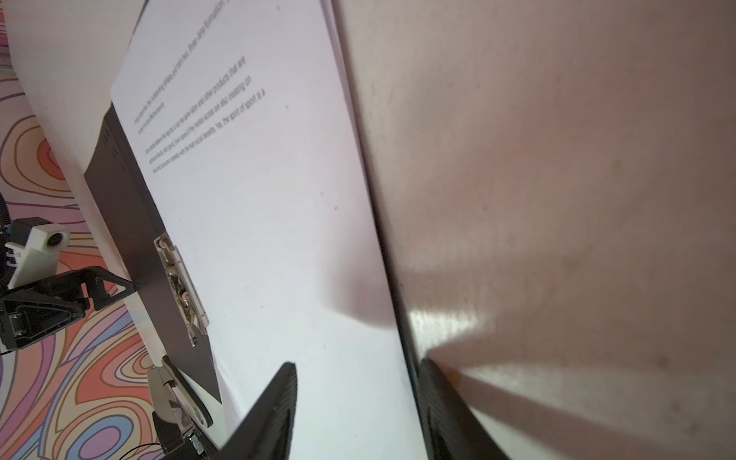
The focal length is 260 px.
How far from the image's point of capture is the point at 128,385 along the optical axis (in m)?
0.667

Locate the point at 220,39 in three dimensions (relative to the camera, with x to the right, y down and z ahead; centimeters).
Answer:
(-5.4, -7.1, 10.3)

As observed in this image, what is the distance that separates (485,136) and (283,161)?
72 mm

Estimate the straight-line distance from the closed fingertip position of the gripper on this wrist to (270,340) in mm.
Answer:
86

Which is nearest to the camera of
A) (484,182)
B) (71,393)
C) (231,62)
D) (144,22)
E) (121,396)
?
(484,182)

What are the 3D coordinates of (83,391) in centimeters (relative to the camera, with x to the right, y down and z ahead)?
(-64.3, 36.1, 60.6)

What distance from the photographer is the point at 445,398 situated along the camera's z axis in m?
0.072

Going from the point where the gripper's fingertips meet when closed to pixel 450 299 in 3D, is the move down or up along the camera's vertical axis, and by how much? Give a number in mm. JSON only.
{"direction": "up", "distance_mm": 30}

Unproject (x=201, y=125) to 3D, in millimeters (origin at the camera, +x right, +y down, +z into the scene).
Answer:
(-78, -49, 131)

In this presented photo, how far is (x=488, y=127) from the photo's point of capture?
0.059 m

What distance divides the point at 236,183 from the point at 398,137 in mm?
89

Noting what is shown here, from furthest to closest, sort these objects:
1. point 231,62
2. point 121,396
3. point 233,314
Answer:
point 121,396, point 233,314, point 231,62

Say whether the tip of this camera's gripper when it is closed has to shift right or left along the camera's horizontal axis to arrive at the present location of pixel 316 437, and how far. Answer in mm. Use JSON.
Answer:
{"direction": "left", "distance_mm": 25}

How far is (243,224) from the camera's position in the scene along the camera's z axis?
0.134 m

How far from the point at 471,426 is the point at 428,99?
0.252ft

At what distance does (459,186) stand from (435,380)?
0.056 metres

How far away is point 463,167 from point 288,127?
0.207ft

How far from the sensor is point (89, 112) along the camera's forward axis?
263mm

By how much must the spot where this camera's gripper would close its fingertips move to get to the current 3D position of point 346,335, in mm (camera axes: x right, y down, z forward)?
(-3, -6, 20)

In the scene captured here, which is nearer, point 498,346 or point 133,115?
point 498,346

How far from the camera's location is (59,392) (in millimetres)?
578

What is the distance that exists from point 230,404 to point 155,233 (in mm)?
191

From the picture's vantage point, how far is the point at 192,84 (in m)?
0.125

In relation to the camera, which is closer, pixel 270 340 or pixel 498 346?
pixel 498 346

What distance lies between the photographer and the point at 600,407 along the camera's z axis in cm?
6.3

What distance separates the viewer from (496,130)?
0.058 m

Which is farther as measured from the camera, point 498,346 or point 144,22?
point 144,22
